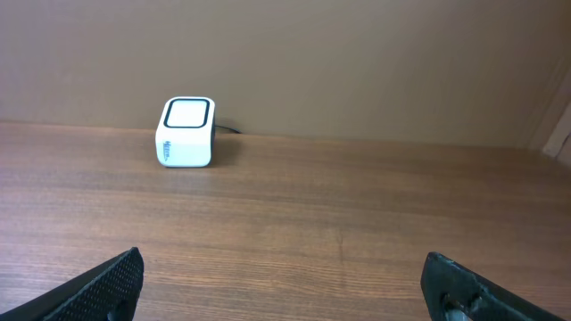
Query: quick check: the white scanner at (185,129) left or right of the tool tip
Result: left
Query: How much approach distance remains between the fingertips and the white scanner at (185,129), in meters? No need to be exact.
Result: 0.38
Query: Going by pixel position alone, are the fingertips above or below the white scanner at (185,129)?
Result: below
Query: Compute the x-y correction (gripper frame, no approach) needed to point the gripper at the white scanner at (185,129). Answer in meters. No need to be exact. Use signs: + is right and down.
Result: -0.16, 0.08
